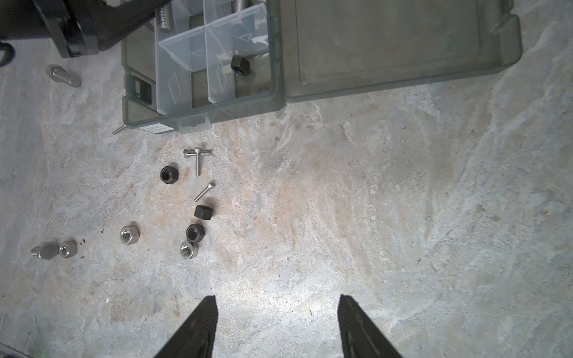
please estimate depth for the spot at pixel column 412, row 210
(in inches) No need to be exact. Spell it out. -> eight inches
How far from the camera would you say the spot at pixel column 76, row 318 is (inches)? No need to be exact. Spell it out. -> fourteen inches
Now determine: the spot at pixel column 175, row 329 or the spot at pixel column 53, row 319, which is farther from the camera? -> the spot at pixel column 53, row 319
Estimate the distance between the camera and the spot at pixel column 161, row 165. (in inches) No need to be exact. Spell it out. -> twelve inches
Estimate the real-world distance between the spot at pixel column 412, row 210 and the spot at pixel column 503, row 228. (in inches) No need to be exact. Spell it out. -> three inches
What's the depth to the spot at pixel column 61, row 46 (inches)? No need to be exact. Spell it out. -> seven inches
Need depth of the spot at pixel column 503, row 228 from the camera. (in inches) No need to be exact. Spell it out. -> seven inches
